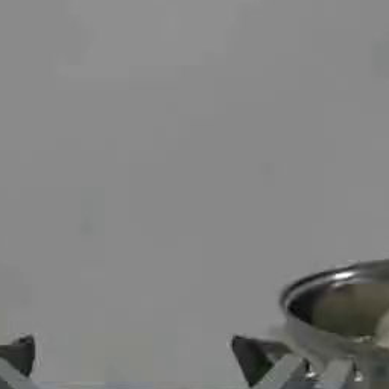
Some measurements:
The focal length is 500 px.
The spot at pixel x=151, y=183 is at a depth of 27.3 inches.
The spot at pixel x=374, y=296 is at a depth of 19.4 inches.
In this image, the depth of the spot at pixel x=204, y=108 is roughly 27.4 inches.
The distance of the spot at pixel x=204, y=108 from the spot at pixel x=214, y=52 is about 2.9 inches.
